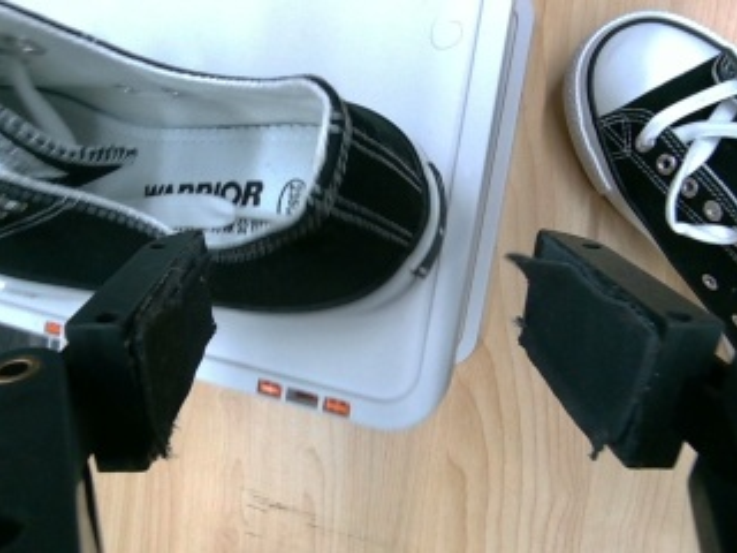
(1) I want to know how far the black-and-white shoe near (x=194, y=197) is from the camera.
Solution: 0.167 m
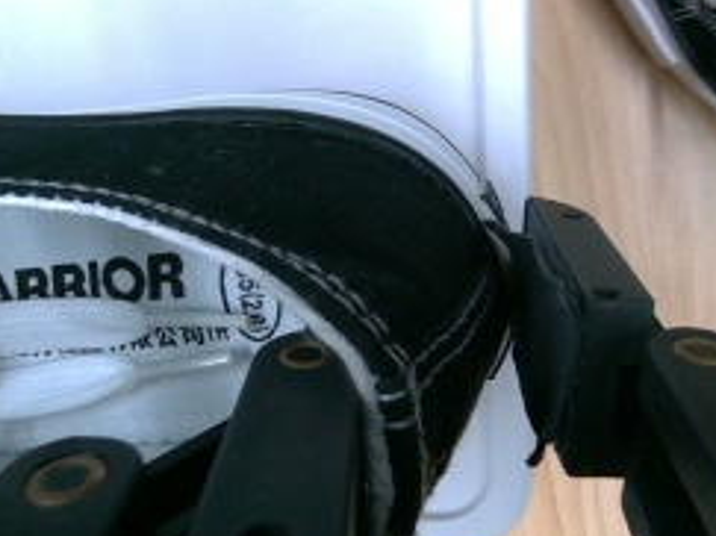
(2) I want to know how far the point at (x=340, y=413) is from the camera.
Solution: 0.069 m
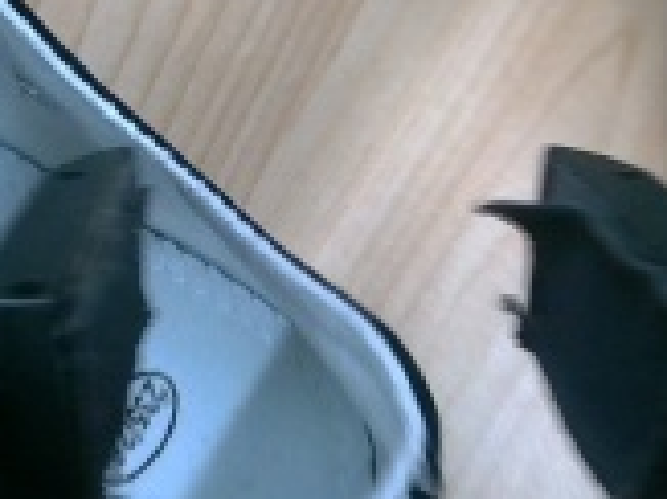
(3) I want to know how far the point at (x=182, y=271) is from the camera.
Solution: 0.159 m
